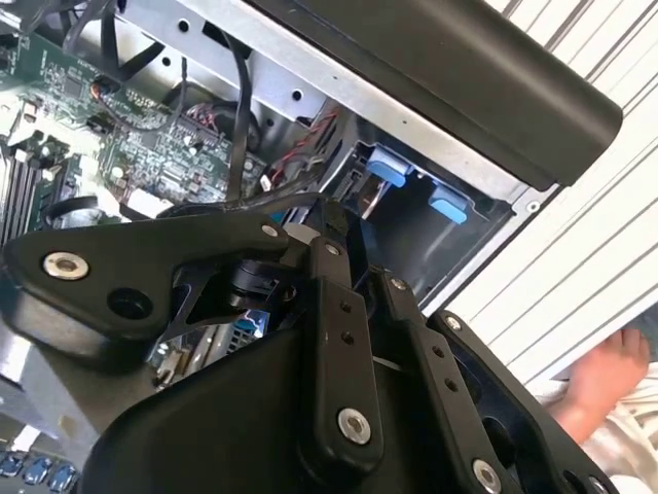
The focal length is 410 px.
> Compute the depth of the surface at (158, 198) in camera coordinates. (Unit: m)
Roughly 0.326 m.
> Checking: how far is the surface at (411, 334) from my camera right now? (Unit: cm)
Roughly 9.5 cm.
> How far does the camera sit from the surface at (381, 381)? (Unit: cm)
Roughly 8.6 cm.
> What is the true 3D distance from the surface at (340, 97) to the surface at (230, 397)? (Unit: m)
Roughly 0.105 m.
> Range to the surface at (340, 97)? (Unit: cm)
Roughly 13.7 cm.
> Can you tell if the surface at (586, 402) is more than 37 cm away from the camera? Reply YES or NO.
YES.
